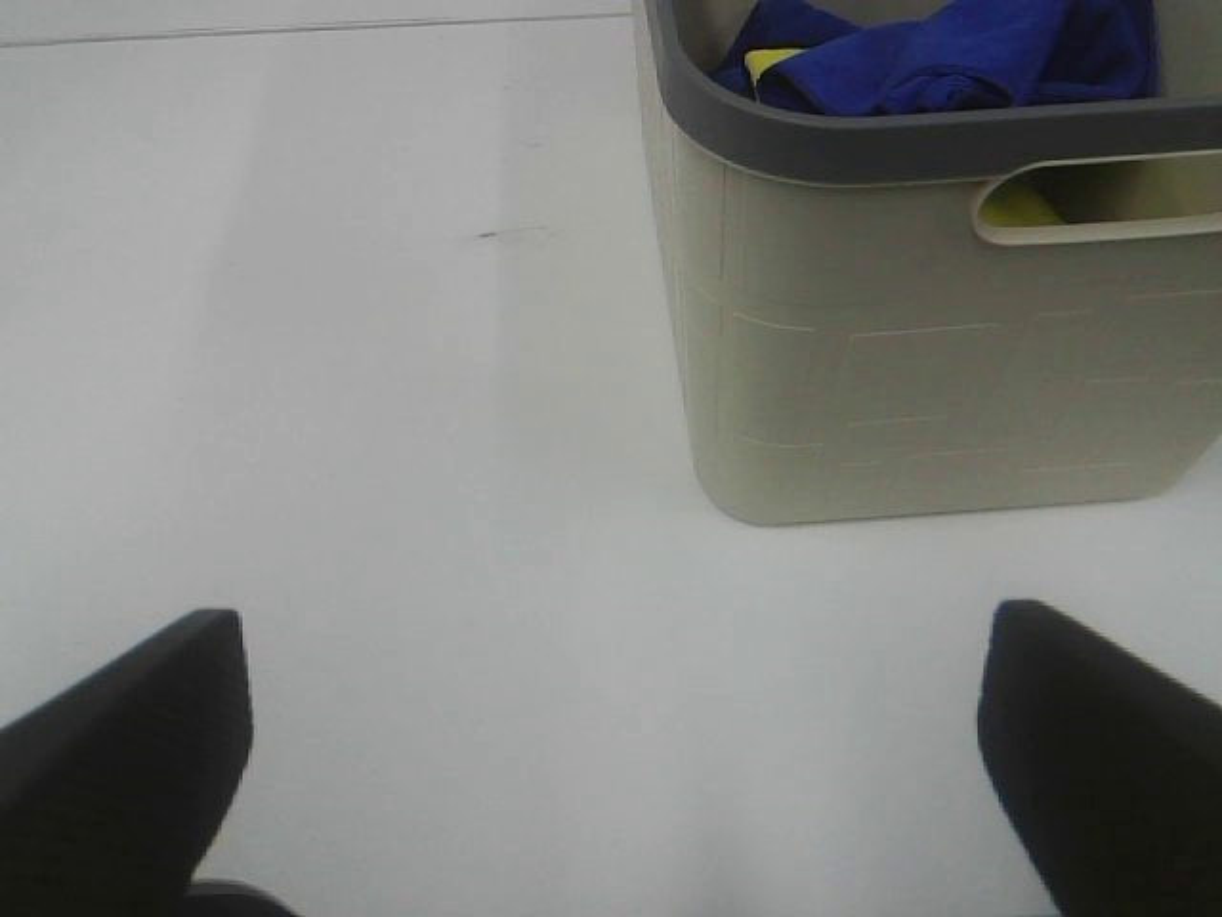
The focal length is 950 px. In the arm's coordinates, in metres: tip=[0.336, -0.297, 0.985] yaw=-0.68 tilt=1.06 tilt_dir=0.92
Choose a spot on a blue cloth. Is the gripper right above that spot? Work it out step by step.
Blue cloth: at (936, 46)
Where the gripper would land: below the picture
Error right in the picture: about 0.142 m
Error up in the picture: about 0.338 m
Picture right, in the arm's axes = (cos(yaw), sin(yaw)) = (cos(-0.68), sin(-0.68)) = (0.778, -0.629)
Picture up, in the arm's axes = (-sin(yaw), cos(yaw)) = (0.629, 0.778)
Move = error right * picture right + error up * picture up = 0.142 * (0.778, -0.629) + 0.338 * (0.629, 0.778) = (0.323, 0.174) m
New position = tip + move = (0.336, -0.297) + (0.323, 0.174) = (0.659, -0.123) m
Length of the move = sqrt(0.323^2 + 0.174^2) = 0.367 m
Lined up (within 0.02 m)? 0.367 >= 0.02, so no
